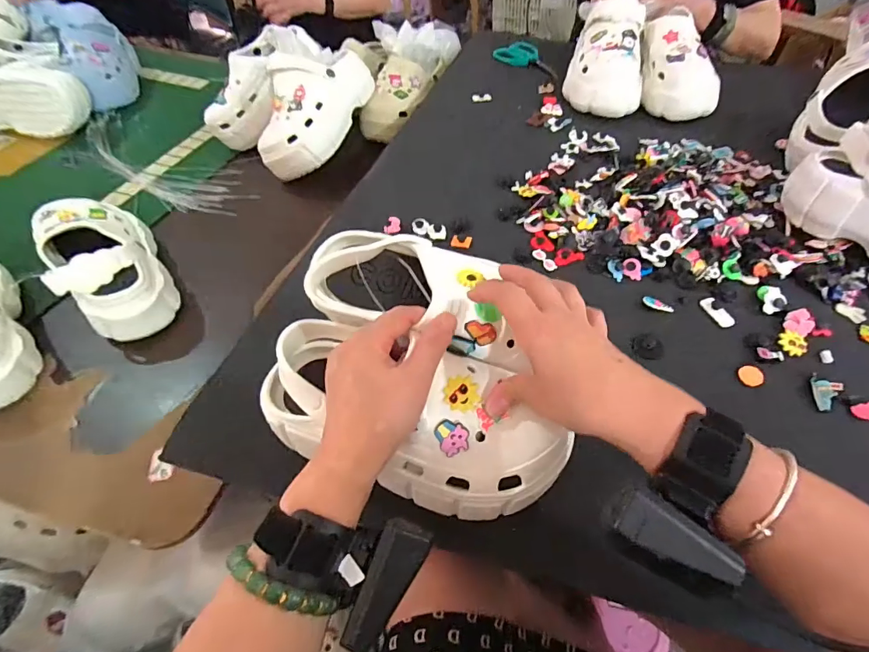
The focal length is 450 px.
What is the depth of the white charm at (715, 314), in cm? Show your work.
Edges: (703, 298), (731, 327)
Actual size ≈ 4.4 cm
Apparent size = √((731 − 703)² + (327 − 298)²) = 40 px
Distance from the camera = focal length × actual size ÷ apparent size = 450 × 4.4 ÷ 40 = 49.5 cm
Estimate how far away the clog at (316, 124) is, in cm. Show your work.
Edges: (287, 53), (287, 182)
Actual size ≈ 22.7 cm
Apparent size = 182 − 53 = 129 px
Distance from the camera = focal length × actual size ÷ apparent size = 450 × 22.7 ÷ 129 = 79.2 cm
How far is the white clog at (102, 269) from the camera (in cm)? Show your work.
Edges: (39, 278), (174, 278)
Actual size ≈ 18.3 cm
Apparent size = 174 − 39 = 135 px
Distance from the camera = focal length × actual size ÷ apparent size = 450 × 18.3 ÷ 135 = 61.0 cm
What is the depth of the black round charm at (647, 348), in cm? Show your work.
Edges: (630, 347), (663, 347)
Actual size ≈ 3.5 cm
Apparent size = 663 − 630 = 33 px
Distance from the camera = focal length × actual size ÷ apparent size = 450 × 3.5 ÷ 33 = 47.7 cm
